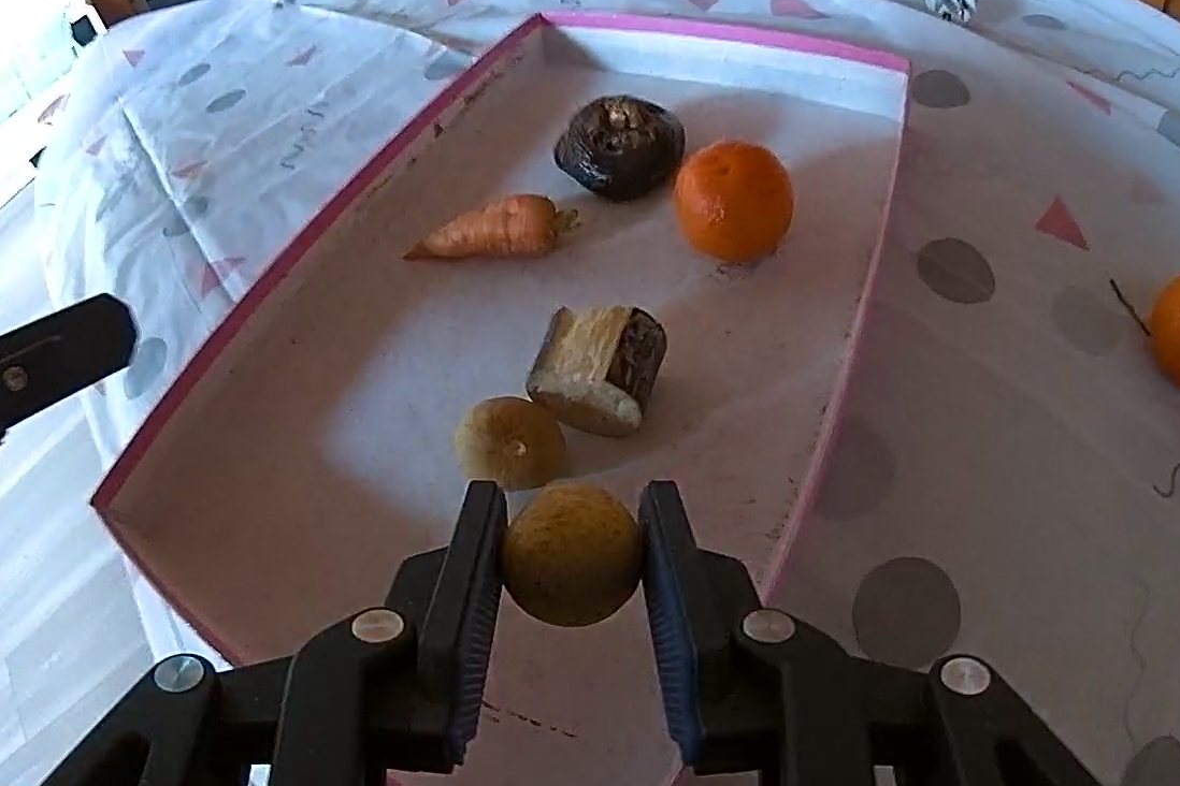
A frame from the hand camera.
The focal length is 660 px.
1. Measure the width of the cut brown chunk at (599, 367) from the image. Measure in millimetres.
31 millimetres.
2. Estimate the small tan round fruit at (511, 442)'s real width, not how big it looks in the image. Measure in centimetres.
2.9 centimetres.
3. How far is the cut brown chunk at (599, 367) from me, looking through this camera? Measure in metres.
0.165 metres.
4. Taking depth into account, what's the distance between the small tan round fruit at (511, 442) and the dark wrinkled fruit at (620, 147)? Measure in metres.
0.122 metres.
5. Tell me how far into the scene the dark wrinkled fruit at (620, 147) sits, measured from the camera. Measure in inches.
9.2 inches.
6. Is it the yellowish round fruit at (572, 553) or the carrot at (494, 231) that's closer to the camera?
The yellowish round fruit.
